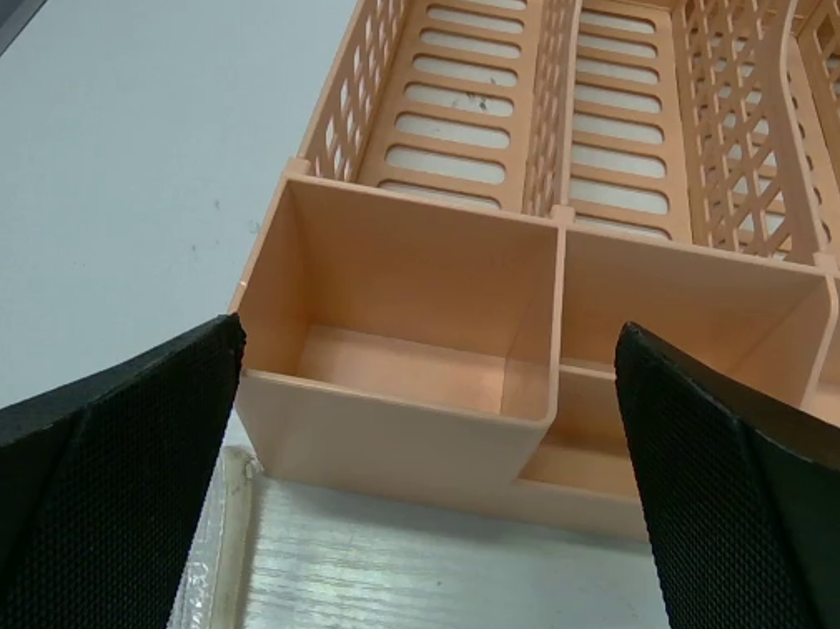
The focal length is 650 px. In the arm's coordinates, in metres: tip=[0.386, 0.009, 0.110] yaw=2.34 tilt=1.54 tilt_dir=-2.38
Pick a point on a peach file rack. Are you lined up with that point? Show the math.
Peach file rack: pixel (661, 92)
Spot straight below the gripper: (407, 477)
Offset right in the picture ≈ 0.128 m
Offset up in the picture ≈ 0.214 m
Picture right, in the arm's axes = (cos(yaw), sin(yaw)) = (cos(2.34), sin(2.34)) = (-0.696, 0.718)
Picture up, in the arm's axes = (-sin(yaw), cos(yaw)) = (-0.718, -0.696)
Move = offset right * picture right + offset up * picture up = 0.128 * (-0.696, 0.718) + 0.214 * (-0.718, -0.696) = (-0.243, -0.057) m
Target = tip + move = (0.386, 0.009) + (-0.243, -0.057) = (0.143, -0.048) m
Distance to move = sqrt((-0.243)^2 + (-0.057)^2) = 0.250 m
Lined up (within 0.02 m)? 0.250 >= 0.02, so no
